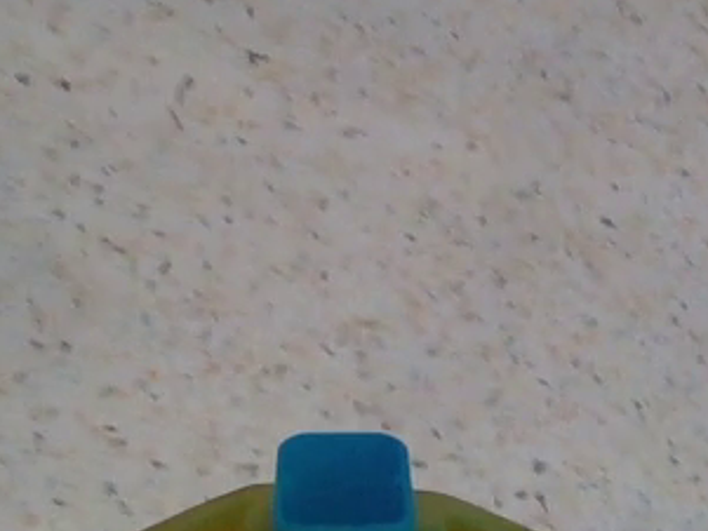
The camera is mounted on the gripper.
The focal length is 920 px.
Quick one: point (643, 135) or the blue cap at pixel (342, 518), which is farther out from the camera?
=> Point (643, 135).
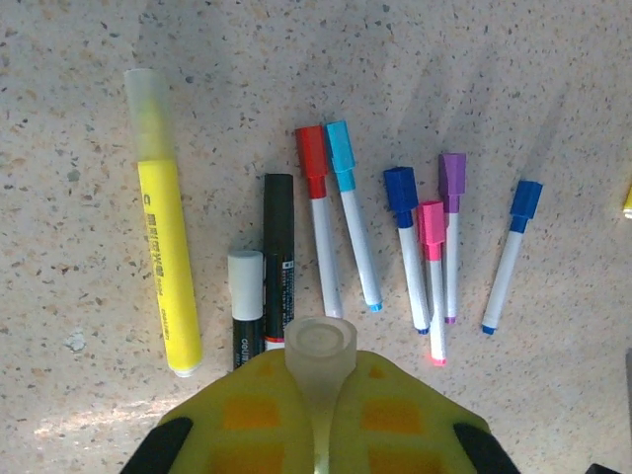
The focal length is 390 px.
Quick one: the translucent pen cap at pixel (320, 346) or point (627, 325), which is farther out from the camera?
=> Point (627, 325).
